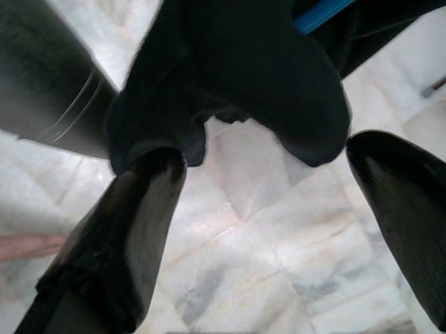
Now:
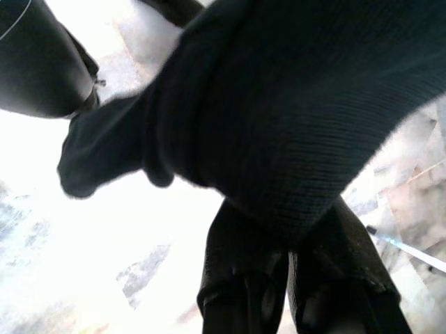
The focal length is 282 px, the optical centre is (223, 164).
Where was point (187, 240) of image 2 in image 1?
[239, 264]
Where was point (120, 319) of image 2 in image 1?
out of view
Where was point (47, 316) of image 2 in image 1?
out of view
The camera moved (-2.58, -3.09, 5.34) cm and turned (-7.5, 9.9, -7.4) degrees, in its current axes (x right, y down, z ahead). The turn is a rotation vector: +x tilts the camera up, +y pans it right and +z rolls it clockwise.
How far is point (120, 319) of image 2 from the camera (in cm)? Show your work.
In image 1: out of view, so can't triangulate
Depth ≈ 73.2 cm
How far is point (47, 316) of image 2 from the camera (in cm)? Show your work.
In image 1: out of view, so can't triangulate
Depth ≈ 67.7 cm
